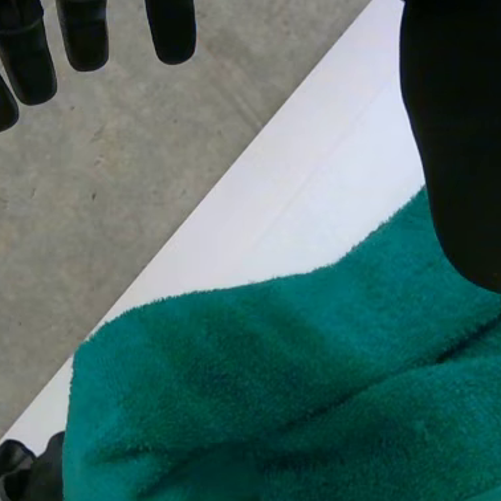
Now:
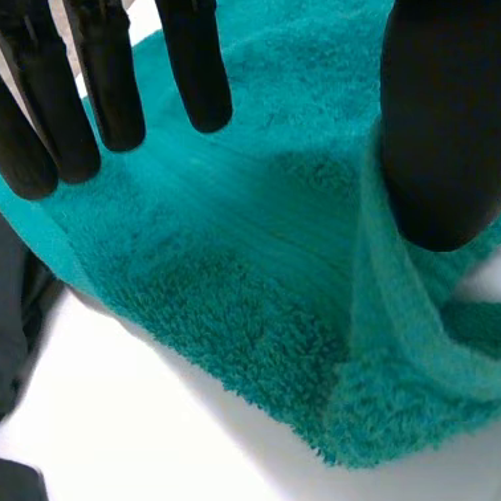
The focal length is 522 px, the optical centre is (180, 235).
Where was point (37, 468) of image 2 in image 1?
out of view
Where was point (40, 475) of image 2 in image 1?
out of view
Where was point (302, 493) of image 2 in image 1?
out of view
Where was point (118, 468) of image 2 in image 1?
out of view
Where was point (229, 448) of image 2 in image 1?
out of view
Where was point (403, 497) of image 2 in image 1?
out of view
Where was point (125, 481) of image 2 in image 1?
out of view
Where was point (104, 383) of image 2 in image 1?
out of view
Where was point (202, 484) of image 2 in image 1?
out of view
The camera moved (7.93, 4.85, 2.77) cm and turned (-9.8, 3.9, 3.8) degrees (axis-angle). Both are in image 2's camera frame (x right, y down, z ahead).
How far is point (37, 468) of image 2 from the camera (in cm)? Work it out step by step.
Match in image 1: out of view, so can't triangulate
Depth ≈ 21.9 cm
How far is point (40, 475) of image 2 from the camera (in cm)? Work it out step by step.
Match in image 1: out of view, so can't triangulate
Depth ≈ 21.5 cm
